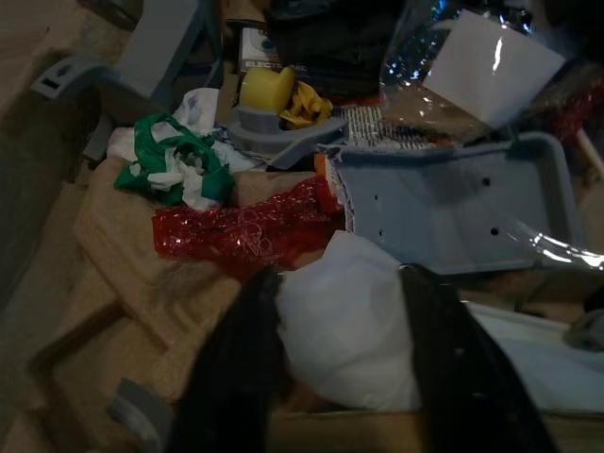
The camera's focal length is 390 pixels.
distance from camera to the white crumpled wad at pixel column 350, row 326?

3.7 in.

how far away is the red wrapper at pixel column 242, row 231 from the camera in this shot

Close to 5.6 in.

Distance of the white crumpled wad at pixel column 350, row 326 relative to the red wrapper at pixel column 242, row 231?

I'd say 2.5 in.

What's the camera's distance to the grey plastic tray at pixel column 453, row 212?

I'd say 5.8 in.

